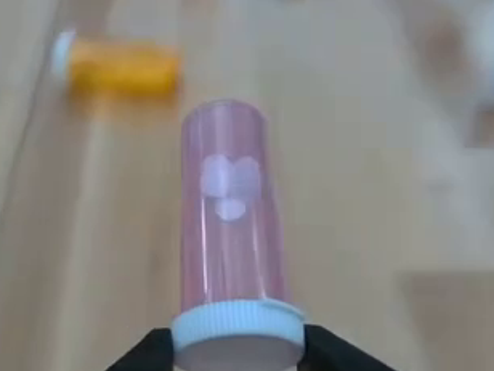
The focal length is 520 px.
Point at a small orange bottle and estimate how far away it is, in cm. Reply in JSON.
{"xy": [125, 66], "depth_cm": 27.1}
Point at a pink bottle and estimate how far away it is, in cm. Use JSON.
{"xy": [236, 328], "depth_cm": 9.2}
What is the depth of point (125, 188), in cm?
23.8
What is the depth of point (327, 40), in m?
0.31
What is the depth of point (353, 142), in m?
0.26
